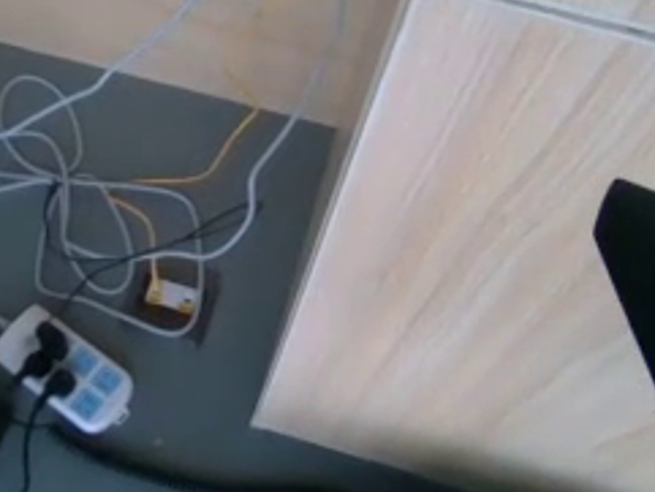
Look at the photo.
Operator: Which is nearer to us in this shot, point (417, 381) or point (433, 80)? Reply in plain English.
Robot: Looks like point (433, 80).
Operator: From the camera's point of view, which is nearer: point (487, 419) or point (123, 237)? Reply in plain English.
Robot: Point (487, 419) is the nearer one.
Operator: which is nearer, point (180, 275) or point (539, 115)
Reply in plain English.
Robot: Point (539, 115) is the nearer one.
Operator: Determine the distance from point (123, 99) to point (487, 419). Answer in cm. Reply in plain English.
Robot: Around 65.4 cm, point to point.
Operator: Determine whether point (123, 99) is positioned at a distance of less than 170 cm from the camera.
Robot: Yes.
